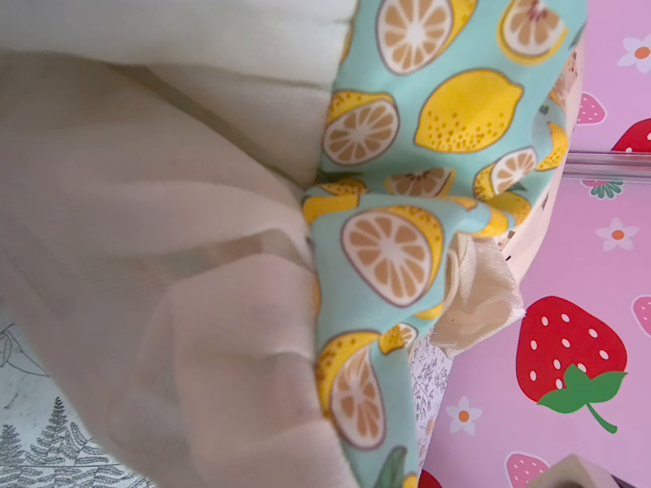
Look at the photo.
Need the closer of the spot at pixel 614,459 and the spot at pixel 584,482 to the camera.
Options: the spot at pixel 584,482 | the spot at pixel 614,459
the spot at pixel 584,482
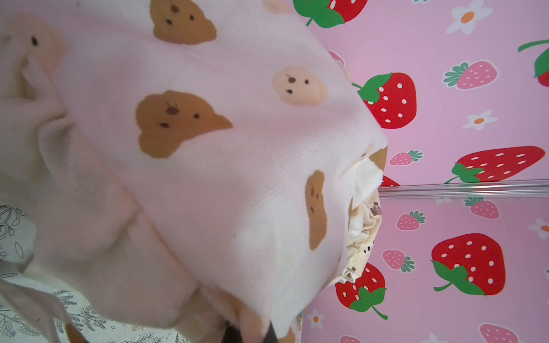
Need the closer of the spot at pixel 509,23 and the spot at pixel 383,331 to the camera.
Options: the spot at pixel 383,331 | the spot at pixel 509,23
the spot at pixel 509,23
